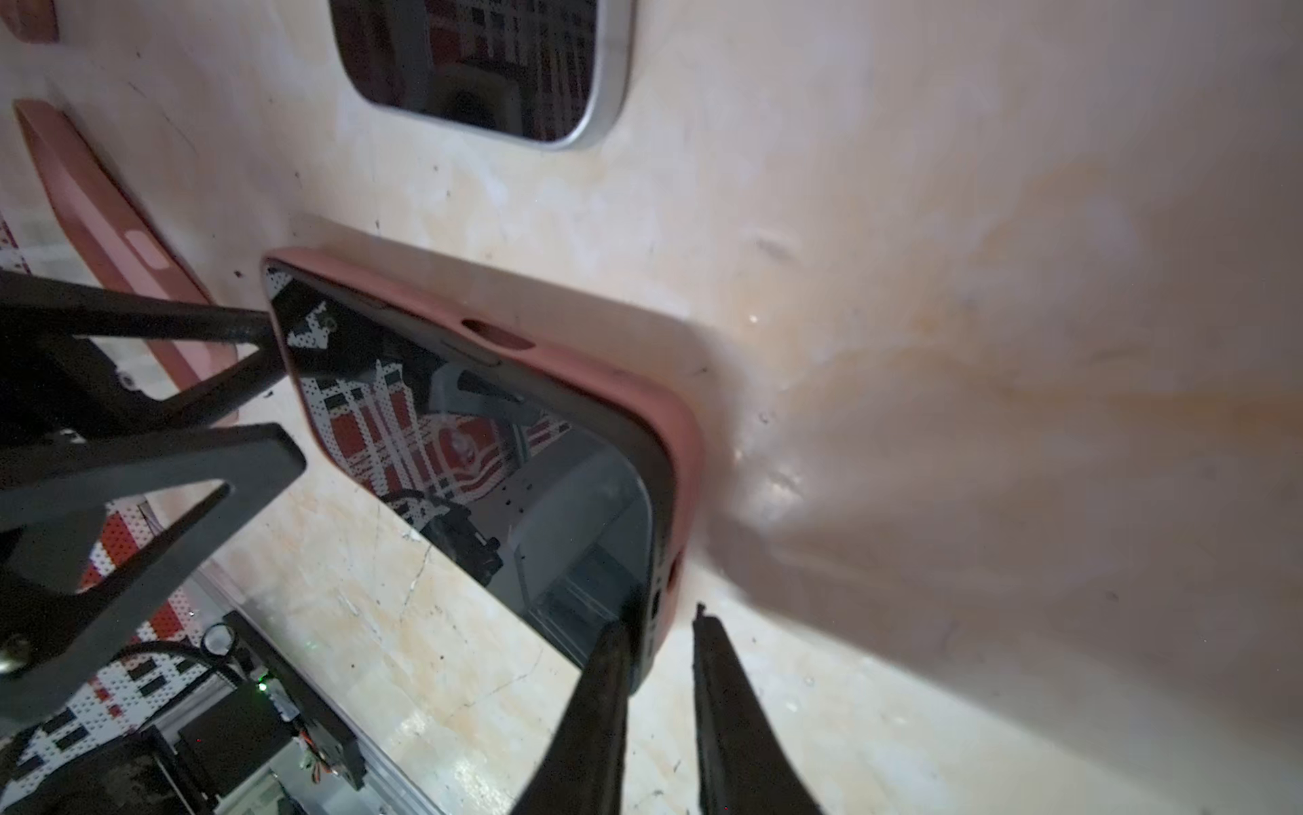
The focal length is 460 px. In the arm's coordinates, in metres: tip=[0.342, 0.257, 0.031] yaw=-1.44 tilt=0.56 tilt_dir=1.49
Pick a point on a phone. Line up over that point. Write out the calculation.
Phone: at (494, 452)
Spot straight below the gripper: (666, 642)
Error right in the image ≈ -0.043 m
Error up in the image ≈ 0.033 m
Image right, in the arm's axes = (cos(yaw), sin(yaw)) = (cos(-1.44), sin(-1.44)) = (0.130, -0.991)
Image up, in the arm's axes = (-sin(yaw), cos(yaw)) = (0.991, 0.130)
Move = error right * image right + error up * image up = -0.043 * (0.130, -0.991) + 0.033 * (0.991, 0.130) = (0.027, 0.047) m
Goal = tip + move = (0.342, 0.257) + (0.027, 0.047) = (0.369, 0.304) m
Distance to move = sqrt(0.027^2 + 0.047^2) = 0.054 m
Already lined up (within 0.02 m)? 0.054 >= 0.02, so no
